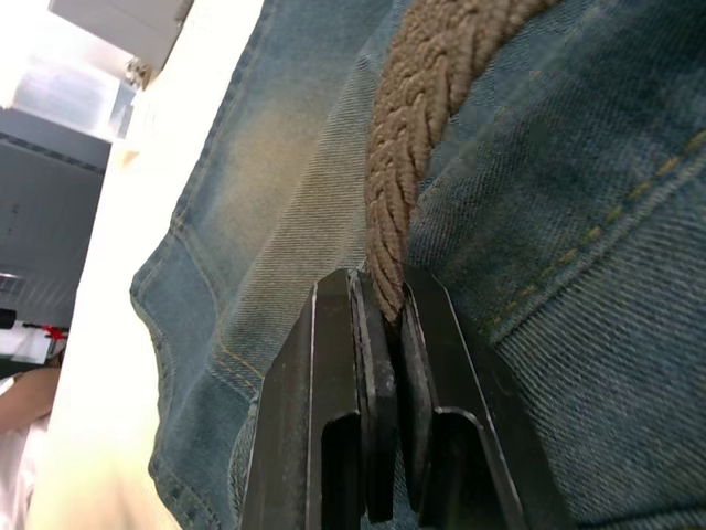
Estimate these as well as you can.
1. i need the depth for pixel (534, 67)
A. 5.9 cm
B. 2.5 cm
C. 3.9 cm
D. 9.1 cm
D.
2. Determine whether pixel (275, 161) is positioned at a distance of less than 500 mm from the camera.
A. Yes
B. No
A.
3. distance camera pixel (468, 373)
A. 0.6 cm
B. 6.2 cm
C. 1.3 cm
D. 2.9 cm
B.
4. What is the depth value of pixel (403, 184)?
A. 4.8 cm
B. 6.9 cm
B.
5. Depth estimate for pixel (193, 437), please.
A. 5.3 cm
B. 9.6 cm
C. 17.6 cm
C.
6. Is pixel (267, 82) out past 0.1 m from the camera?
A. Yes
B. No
A.
